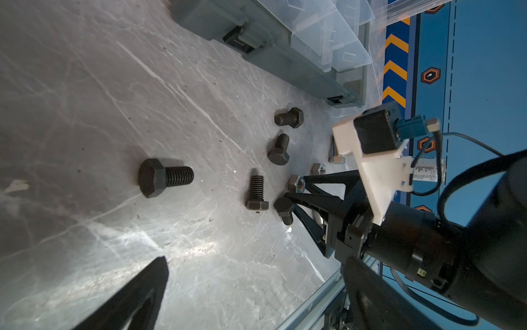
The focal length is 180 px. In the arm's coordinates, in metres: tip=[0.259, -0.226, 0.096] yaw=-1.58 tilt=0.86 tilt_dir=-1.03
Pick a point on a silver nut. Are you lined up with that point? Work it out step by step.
Silver nut: at (297, 182)
Going straight down, the gripper lands at: (183, 223)
Error right in the picture ≈ 0.151 m
Error up in the picture ≈ 0.015 m
Picture right, in the arm's axes = (cos(yaw), sin(yaw)) = (cos(-1.58), sin(-1.58)) = (-0.009, -1.000)
Picture up, in the arm's axes = (-sin(yaw), cos(yaw)) = (1.000, -0.009)
Move = error right × picture right + error up × picture up = 0.151 × (-0.009, -1.000) + 0.015 × (1.000, -0.009) = (0.014, -0.151) m
Target = tip + move = (0.259, -0.226) + (0.014, -0.151) = (0.273, -0.377) m
Length of the move = √(0.014² + (-0.151)²) = 0.152 m
Lined up (within 0.02 m)? 0.152 ≥ 0.02, so no
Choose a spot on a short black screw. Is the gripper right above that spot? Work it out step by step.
Short black screw: at (291, 118)
Going straight down, the gripper lands at: (183, 223)
Error right in the picture ≈ 0.128 m
Error up in the picture ≈ 0.092 m
Picture right, in the arm's axes = (cos(yaw), sin(yaw)) = (cos(-1.58), sin(-1.58)) = (-0.009, -1.000)
Picture up, in the arm's axes = (-sin(yaw), cos(yaw)) = (1.000, -0.009)
Move = error right × picture right + error up × picture up = 0.128 × (-0.009, -1.000) + 0.092 × (1.000, -0.009) = (0.091, -0.129) m
Target = tip + move = (0.259, -0.226) + (0.091, -0.129) = (0.350, -0.355) m
Length of the move = √(0.091² + (-0.129)²) = 0.158 m
Lined up (within 0.02 m)? 0.158 ≥ 0.02, so no
